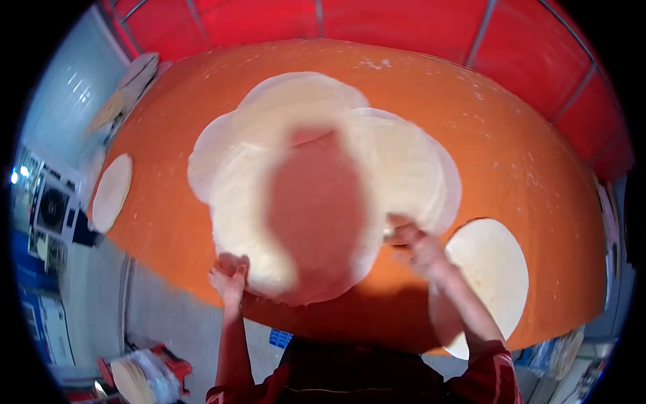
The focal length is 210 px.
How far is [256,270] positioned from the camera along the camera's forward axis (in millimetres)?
452

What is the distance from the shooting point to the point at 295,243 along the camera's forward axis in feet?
1.52

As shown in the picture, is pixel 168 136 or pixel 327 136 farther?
pixel 168 136

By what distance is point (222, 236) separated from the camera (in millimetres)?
483

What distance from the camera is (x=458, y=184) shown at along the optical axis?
0.49 meters

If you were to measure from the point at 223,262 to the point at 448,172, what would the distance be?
64.3 cm

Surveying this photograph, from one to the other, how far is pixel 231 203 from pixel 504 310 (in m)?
0.83

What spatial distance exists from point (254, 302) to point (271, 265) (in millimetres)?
103

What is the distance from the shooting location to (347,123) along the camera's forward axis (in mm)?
551

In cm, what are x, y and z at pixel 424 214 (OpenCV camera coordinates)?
(24.1, -0.7, 46.8)

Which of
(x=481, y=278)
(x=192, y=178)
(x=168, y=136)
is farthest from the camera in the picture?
(x=168, y=136)

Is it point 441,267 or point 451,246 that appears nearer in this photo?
point 441,267

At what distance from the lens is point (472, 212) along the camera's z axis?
0.47 metres

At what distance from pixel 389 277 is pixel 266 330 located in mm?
1123

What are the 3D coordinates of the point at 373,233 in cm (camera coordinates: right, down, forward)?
(10.8, 3.6, 46.0)

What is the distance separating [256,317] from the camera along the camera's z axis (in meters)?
0.43

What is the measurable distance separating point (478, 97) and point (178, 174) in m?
1.24

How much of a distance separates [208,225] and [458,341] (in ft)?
2.37

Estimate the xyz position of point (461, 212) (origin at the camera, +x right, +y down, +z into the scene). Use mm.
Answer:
(363, -13, 468)

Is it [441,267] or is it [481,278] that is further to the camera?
[481,278]

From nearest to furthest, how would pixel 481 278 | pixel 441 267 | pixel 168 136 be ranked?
pixel 441 267 → pixel 481 278 → pixel 168 136

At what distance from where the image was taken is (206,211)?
19.97 inches

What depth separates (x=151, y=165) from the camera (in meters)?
0.59
